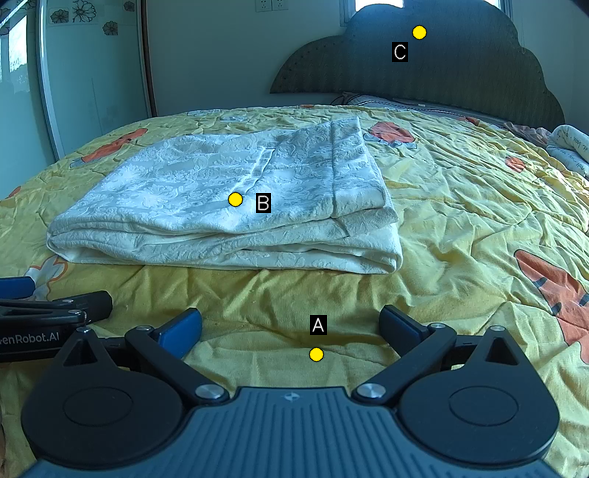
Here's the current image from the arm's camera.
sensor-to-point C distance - 39.6 inches
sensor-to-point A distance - 5.0 inches
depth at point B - 7.6 inches
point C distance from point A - 63.9 inches
